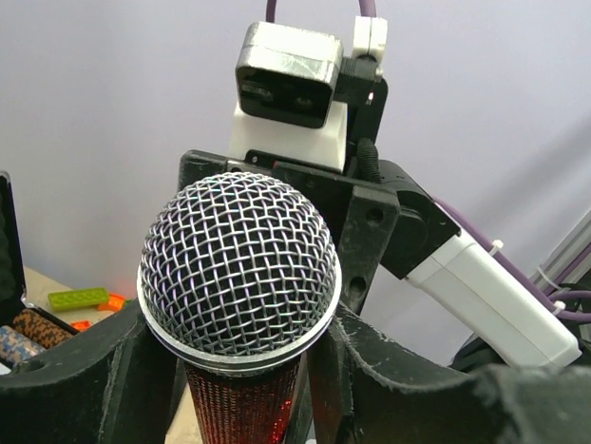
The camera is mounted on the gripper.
Depth of the red microphone from the viewer? Reply in plain English.
The red microphone sits 8.6 cm from the camera.

